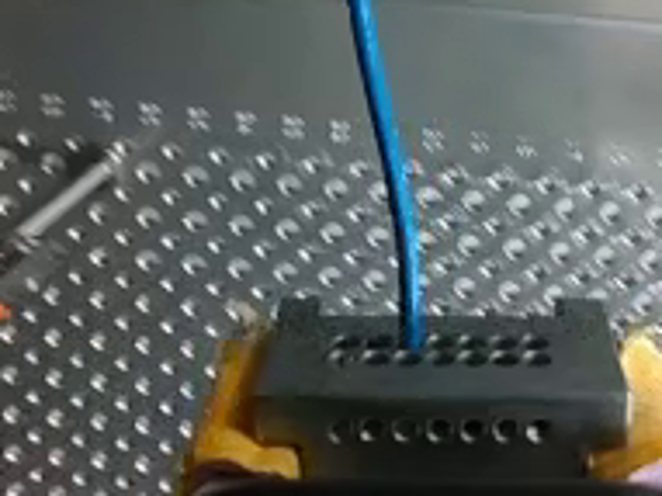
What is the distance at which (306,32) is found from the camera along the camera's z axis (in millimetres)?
429

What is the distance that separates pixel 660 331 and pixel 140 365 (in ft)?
0.772

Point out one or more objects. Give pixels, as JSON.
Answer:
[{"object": "connector", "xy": [441, 372]}]

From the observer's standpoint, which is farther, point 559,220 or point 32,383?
point 32,383

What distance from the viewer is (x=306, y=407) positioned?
11.6cm

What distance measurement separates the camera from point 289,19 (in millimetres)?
428

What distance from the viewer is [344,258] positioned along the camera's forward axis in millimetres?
459

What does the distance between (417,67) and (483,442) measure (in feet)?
1.082

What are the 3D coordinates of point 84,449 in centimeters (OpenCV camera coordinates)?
(-11.4, 9.3, 50.1)

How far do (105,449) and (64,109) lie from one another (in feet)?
0.525

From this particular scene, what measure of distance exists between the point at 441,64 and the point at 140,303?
0.171 meters

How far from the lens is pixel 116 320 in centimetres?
47.9

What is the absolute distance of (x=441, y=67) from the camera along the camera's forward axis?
428 millimetres

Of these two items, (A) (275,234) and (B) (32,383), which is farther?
(B) (32,383)

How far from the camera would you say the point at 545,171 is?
0.438 m

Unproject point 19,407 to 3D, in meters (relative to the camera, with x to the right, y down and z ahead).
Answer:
(-0.142, 0.073, 0.496)

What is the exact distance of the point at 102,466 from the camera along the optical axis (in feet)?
1.655

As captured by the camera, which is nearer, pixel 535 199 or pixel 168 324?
pixel 535 199
